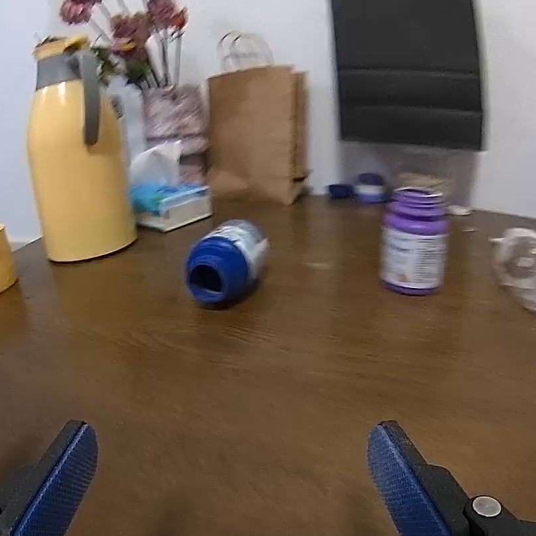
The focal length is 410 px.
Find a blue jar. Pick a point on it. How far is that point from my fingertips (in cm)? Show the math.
Where the fingertips would meet: pixel (235, 425), depth ≈ 12.9 cm
Blue jar: pixel (225, 264), depth ≈ 36.5 cm
Forward = object depth - fingertip depth = 36.5 - 12.9 = 23.6 cm
Right of the fingertips ≈ -0.7 cm
Down from the fingertips ≈ -8.0 cm
Distance = √(forward² + right² + down²) = √(23.6² + (-0.7)² + (-8.0)²) = 24.9 cm
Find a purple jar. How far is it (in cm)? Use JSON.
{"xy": [414, 225], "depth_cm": 35.0}
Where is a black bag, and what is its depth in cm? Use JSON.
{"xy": [407, 38], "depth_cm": 49.0}
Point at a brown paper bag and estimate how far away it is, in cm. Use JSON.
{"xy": [255, 104], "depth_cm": 69.4}
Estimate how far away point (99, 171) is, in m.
0.49
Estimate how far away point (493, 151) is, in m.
0.62
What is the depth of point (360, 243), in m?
0.52
